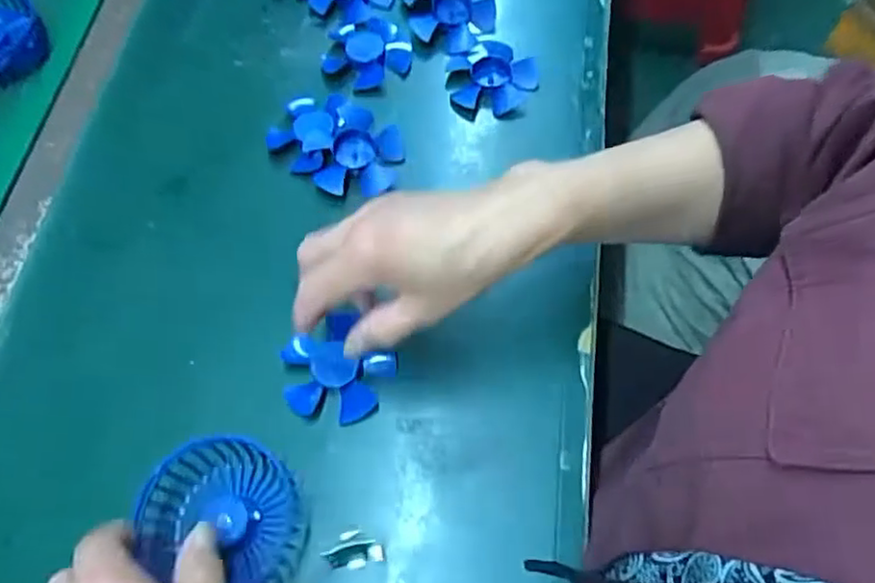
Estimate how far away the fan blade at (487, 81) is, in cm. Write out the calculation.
Edges: (445, 79), (538, 79)
Actual size ≈ 7.4 cm
Size in pixels = 538 − 445 = 93 px
Focal length ≈ 650 px
Distance from the camera = focal length × actual size / size in pixels = 650 × 7.4 / 93 = 51.7 cm
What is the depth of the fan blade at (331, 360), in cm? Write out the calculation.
Edges: (345, 309), (344, 426)
Actual size ≈ 7.4 cm
Size in pixels = √((345 − 344)² + (426 − 309)²) = 117 px
Distance from the camera = focal length × actual size / size in pixels = 650 × 7.4 / 117 = 41.1 cm
